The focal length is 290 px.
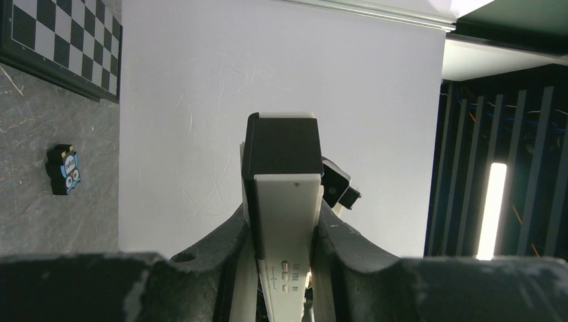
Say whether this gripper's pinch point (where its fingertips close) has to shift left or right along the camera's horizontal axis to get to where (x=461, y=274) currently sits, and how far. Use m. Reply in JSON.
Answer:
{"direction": "right", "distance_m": 0.022}

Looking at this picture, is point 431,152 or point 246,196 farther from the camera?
point 431,152

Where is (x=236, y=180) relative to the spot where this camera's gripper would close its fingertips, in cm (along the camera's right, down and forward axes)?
(-14.7, 3.5, 67.0)

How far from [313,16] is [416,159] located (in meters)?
0.531

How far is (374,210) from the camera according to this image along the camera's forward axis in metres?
0.904

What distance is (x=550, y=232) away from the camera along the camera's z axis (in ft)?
6.693

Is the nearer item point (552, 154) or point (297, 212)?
point (297, 212)

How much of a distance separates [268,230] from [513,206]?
2.663 meters

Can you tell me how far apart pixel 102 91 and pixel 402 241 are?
89.4 centimetres

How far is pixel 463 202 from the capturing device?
7.991 feet

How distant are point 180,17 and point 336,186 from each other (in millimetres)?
667

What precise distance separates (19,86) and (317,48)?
668 millimetres

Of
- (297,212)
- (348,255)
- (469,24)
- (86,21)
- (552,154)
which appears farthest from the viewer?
(552,154)

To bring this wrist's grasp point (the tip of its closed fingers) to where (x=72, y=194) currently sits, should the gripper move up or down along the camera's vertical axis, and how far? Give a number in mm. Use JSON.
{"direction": "down", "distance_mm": 37}

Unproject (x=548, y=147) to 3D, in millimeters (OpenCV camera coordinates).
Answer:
(1821, -98, 2011)

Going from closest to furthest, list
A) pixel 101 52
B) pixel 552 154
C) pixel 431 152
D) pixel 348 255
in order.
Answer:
pixel 348 255 < pixel 101 52 < pixel 431 152 < pixel 552 154

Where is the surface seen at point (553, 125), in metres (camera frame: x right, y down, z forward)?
(1.846, -0.251, 1.998)

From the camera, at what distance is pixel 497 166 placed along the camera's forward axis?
2021mm

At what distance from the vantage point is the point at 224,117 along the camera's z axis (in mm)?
794

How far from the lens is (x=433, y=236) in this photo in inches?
102.75

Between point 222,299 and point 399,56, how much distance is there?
94.9 cm

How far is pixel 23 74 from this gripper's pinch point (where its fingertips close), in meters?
0.413

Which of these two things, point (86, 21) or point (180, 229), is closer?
point (86, 21)

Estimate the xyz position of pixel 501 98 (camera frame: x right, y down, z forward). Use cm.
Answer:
(160.4, -47.4, 216.3)

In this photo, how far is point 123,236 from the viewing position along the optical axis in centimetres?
76.5

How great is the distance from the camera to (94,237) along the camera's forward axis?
586 millimetres

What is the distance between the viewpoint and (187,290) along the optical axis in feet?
0.145
